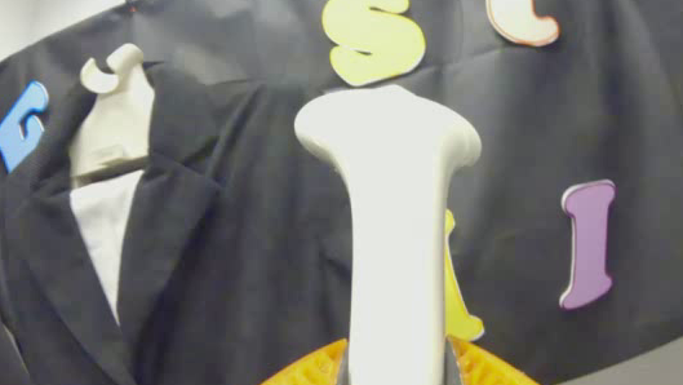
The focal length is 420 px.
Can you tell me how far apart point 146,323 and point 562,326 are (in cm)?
80.7

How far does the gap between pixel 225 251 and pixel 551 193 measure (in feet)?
2.206

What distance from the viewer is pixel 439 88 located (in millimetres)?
775

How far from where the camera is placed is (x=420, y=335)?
0.392 feet

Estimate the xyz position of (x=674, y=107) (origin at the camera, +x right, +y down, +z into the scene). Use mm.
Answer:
(711, -205, 666)

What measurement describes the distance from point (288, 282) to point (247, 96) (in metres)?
0.177

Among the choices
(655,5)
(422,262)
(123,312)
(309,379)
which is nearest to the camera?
(309,379)

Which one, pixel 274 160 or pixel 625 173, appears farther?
pixel 625 173

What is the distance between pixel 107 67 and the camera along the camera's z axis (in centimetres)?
36.3

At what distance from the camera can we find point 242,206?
1.021 ft

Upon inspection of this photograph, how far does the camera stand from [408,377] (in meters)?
0.110

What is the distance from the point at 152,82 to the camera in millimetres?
350

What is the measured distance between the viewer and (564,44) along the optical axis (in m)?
0.742

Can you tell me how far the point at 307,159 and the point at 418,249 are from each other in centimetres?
19.7

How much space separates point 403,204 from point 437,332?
54 millimetres

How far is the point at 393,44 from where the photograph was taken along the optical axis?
0.780 metres

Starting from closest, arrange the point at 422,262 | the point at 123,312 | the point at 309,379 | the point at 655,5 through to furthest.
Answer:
the point at 309,379, the point at 422,262, the point at 123,312, the point at 655,5

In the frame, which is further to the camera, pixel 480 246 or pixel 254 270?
pixel 480 246

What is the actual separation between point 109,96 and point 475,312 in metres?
0.743

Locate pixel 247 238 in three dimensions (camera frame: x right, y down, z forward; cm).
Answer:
(-7.1, 3.9, 30.6)

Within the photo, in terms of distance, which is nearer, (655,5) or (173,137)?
(173,137)

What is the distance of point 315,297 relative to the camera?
29.6 centimetres

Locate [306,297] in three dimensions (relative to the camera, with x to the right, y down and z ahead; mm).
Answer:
(-27, 88, 296)
